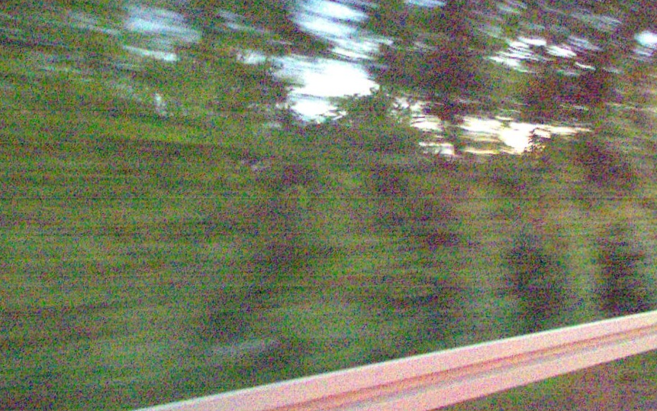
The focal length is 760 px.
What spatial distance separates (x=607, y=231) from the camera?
447 inches

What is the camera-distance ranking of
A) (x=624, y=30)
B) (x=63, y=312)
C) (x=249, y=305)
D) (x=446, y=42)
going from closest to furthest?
(x=63, y=312), (x=249, y=305), (x=446, y=42), (x=624, y=30)

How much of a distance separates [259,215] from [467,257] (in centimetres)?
243

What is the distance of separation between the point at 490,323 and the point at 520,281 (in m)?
0.69

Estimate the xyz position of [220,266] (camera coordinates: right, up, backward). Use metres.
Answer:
(-0.88, -0.47, -6.08)

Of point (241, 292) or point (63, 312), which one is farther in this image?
point (241, 292)

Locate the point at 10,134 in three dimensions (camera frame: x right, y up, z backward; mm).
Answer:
(-2140, 458, -4874)

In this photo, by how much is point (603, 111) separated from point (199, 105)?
9345mm

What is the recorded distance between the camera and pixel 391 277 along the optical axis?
8.33 meters

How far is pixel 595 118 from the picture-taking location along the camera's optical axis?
13.9m

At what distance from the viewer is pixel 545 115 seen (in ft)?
36.9

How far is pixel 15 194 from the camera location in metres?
5.10

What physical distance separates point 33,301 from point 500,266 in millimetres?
6047

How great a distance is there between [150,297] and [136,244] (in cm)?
93

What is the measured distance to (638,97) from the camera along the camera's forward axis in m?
13.2

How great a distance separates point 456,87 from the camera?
28.3 feet

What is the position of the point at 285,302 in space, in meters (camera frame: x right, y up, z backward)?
(-0.40, -0.84, -6.89)

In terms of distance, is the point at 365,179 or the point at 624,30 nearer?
the point at 365,179

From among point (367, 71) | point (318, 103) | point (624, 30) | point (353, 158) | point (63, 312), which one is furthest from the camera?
point (624, 30)

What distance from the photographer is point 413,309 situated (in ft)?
26.9

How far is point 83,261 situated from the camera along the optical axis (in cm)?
500

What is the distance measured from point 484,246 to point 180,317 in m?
4.09

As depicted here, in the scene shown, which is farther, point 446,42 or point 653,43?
point 653,43
